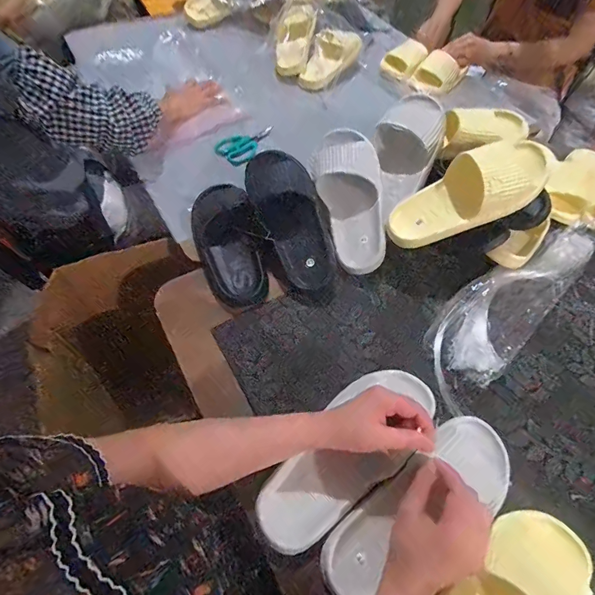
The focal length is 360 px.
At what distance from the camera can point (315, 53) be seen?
937 millimetres

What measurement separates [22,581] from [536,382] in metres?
0.617

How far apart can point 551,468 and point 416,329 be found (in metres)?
0.249

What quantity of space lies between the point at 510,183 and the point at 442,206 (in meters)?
0.097

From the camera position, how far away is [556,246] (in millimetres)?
656

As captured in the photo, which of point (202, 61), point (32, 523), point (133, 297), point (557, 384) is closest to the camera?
point (32, 523)

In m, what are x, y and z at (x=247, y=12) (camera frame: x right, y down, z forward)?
(-0.135, -0.771, 0.975)

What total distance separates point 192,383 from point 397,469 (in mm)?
299

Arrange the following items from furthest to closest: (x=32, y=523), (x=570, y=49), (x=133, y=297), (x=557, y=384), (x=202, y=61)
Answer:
(x=570, y=49) > (x=202, y=61) > (x=133, y=297) > (x=557, y=384) > (x=32, y=523)

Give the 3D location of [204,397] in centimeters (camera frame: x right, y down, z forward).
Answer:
(-13.9, 14.9, 53.5)

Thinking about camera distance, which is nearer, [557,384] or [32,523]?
[32,523]

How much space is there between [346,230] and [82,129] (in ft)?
1.530

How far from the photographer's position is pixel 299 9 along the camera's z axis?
0.935m

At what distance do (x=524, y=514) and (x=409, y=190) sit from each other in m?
0.500

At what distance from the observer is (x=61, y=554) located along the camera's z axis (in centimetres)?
21.1

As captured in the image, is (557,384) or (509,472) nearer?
(509,472)

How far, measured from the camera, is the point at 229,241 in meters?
0.617

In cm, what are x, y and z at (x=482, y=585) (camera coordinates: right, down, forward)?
(19.7, 30.7, 38.4)

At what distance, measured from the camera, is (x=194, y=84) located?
854 mm

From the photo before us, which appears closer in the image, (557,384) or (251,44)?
(557,384)

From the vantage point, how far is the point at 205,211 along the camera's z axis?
656 millimetres

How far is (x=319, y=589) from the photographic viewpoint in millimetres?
389

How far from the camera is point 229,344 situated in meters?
0.548
